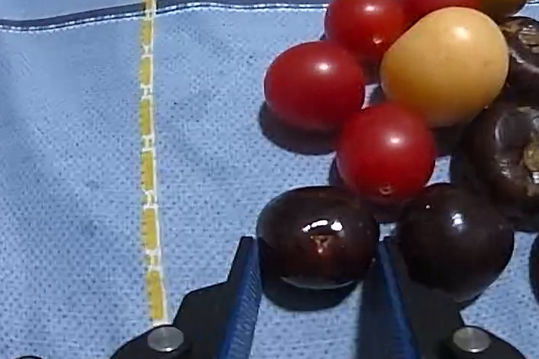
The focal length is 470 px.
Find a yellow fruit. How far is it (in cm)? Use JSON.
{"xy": [445, 65], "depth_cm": 13.1}
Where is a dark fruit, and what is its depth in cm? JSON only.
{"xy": [318, 235], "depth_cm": 11.3}
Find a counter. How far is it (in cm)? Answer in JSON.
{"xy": [20, 132], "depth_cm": 14.4}
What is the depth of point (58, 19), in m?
0.177
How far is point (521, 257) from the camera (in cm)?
13.6
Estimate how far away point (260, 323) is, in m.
0.120
